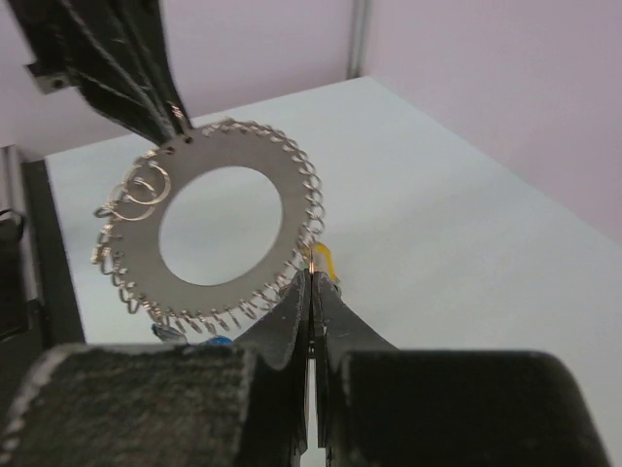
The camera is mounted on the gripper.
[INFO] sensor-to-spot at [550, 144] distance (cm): 60.2
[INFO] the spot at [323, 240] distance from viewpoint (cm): 54.7
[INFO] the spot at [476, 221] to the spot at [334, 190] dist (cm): 22.8
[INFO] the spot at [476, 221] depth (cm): 59.0
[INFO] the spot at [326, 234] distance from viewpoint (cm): 55.5
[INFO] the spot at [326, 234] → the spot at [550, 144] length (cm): 39.1
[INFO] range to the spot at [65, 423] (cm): 3.0
